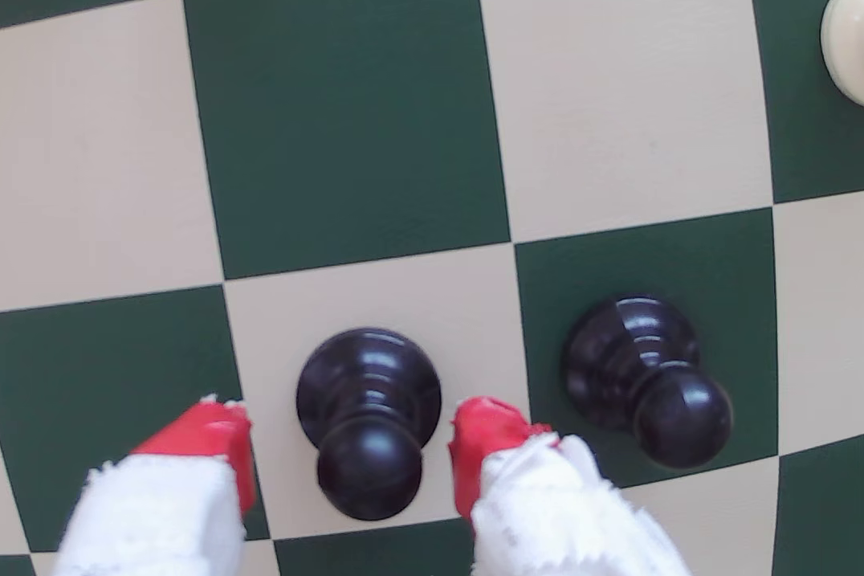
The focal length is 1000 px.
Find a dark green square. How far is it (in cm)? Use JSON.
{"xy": [340, 56], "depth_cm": 12.3}
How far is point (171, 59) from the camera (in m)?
0.123
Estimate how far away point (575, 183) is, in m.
0.125
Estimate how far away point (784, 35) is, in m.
0.122
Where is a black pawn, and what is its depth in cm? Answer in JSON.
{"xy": [361, 409], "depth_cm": 10.8}
